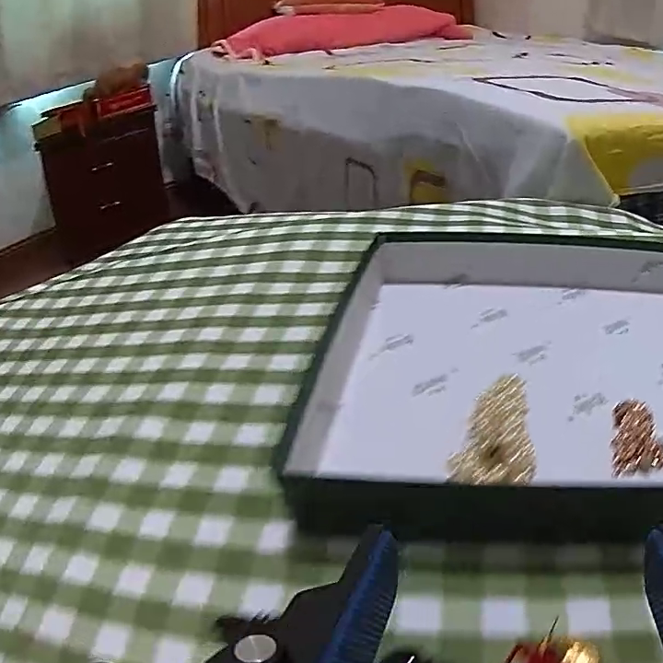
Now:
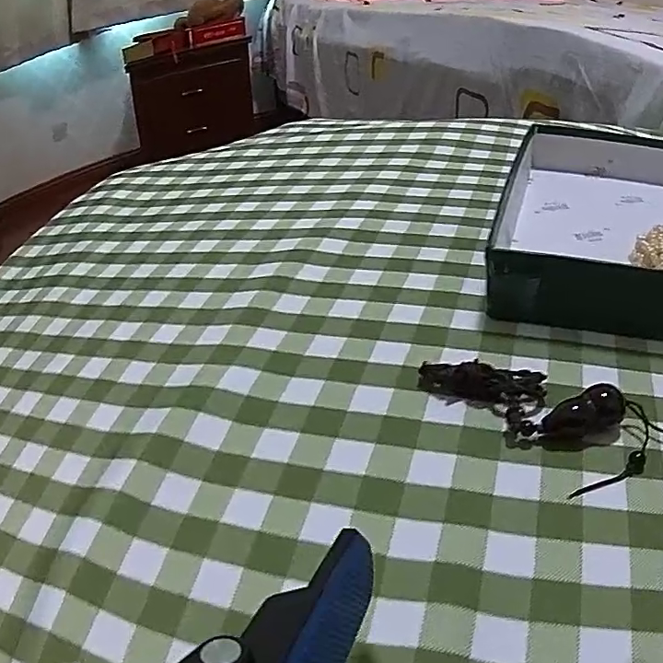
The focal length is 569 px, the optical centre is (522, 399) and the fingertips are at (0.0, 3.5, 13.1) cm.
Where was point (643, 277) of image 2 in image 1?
[454, 496]
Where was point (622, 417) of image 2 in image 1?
out of view
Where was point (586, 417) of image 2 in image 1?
out of view
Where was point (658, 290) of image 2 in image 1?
[487, 497]
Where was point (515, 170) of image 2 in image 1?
[344, 308]
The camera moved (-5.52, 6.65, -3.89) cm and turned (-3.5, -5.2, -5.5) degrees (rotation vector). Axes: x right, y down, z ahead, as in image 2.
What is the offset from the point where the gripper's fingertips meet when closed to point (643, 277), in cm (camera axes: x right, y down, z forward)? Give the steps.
Same point in image 1: (454, 496)
Lens distortion: small
Corrected for the turn = (454, 496) rotated by (3.5, 5.2, 5.5) degrees = (499, 456)
Shift in y = 456 - 277 = 179 px
Pixels from centre = 456 - 399 = 57 px
Depth = (focal length × move down - pixels from centre × move ahead) / shift = (569 × 6.65 - 57 × (-3.89)) / 179 = (3783.85 - (-221.73)) / 179 = 4005.58 / 179 = 22.4 cm
Right of the camera ≈ 4.9 cm
Down from the camera ≈ -4.9 cm
Offset = (right, down, depth) - fingertips = (4.9, -4.9, 22.4) - (0.0, 3.5, 13.1) = (4.9, -8.4, 9.3) cm
Would closing now pinch that exact spot? no
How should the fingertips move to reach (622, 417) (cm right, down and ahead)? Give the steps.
Same point in image 1: out of view, so can't triangulate
Estimated depth ≈ 19.7 cm
Right of the camera = (x - centre x) × depth / focal length = (622 - 522) × 19.7 / 569 = 3.5 cm
Down from the camera = (y - centre y) × depth / focal length = (417 - 399) × 19.7 / 569 = 0.6 cm
Offset = (right, down, depth) - fingertips = (3.5, 0.6, 19.7) - (0.0, 3.5, 13.1) = (3.5, -2.9, 6.6) cm
Would closing now pinch that exact spot? no
